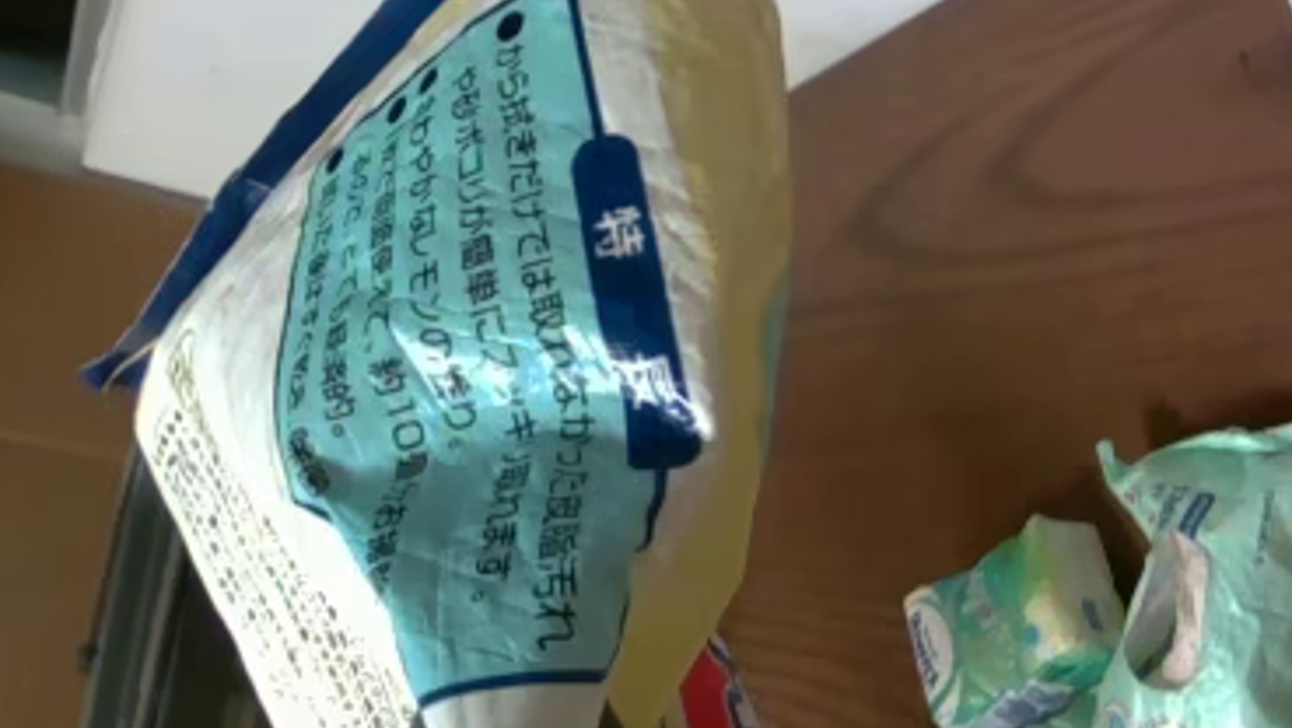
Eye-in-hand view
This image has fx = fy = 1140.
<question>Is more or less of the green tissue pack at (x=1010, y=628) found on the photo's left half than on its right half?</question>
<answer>Less.</answer>
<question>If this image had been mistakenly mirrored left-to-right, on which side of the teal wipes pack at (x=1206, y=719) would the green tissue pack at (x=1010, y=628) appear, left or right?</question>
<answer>Right.</answer>
